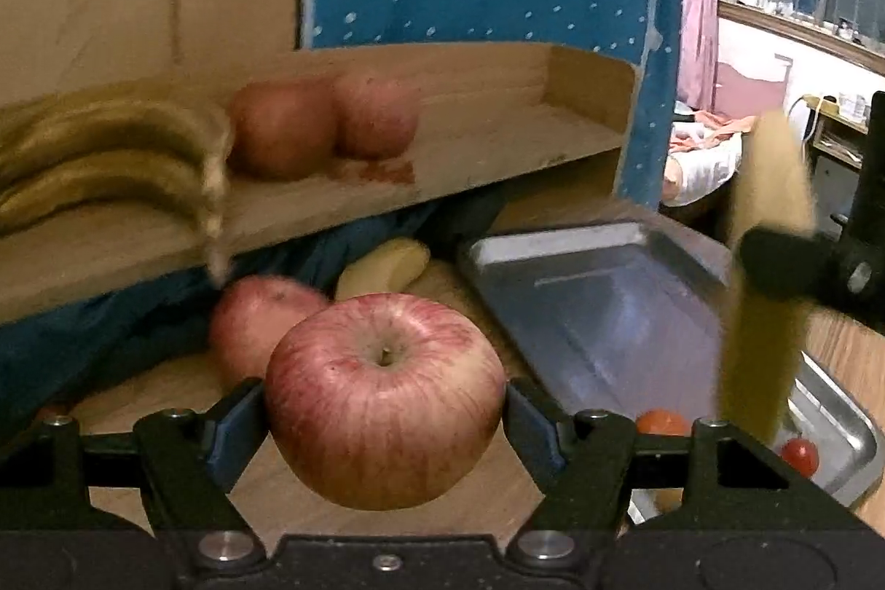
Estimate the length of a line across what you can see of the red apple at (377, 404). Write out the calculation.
Actual size ≈ 6.2 cm
Edges: (282, 454), (491, 345)
Size in pixels = sqrt((491 - 282)^2 + (454 - 345)^2) = 236 px
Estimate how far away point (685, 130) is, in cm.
193.1
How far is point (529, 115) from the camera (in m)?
0.505
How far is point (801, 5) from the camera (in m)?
1.732
